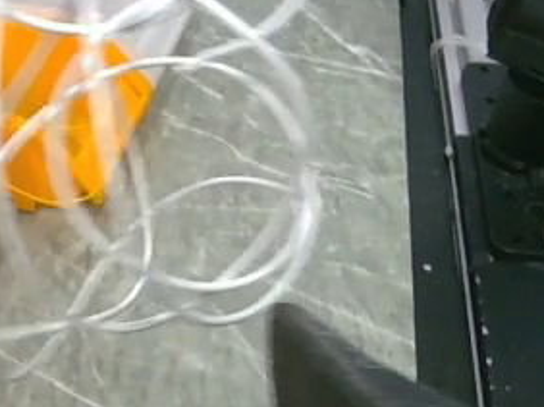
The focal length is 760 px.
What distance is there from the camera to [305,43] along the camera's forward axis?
2.161 feet

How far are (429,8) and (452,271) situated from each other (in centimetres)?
30.9

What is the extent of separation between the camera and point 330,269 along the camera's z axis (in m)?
0.48

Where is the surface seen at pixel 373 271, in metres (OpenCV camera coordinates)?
(0.060, 0.042, 0.482)

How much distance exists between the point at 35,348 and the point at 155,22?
290 mm

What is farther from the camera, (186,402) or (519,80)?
(519,80)

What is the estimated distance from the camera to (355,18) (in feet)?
2.27

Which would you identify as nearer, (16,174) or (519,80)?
(16,174)

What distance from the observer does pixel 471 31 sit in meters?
0.68

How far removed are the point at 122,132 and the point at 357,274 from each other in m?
0.18

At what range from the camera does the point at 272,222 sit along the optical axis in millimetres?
504

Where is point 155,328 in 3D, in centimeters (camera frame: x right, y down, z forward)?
(-6.8, 7.3, 43.7)

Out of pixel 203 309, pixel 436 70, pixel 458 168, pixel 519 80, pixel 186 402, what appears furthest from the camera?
pixel 436 70

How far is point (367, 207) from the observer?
0.52 meters

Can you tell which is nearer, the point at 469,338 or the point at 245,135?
the point at 469,338

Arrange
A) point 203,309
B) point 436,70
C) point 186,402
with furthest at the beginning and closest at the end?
point 436,70 → point 203,309 → point 186,402

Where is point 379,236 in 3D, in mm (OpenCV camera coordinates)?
(66, 21, 503)

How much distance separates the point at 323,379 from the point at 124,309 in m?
0.35

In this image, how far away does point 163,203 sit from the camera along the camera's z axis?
510 millimetres

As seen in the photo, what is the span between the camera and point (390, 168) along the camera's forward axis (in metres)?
0.55

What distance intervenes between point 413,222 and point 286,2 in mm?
279

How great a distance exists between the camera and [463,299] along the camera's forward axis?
0.47 meters

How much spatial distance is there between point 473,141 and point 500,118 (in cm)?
3.3
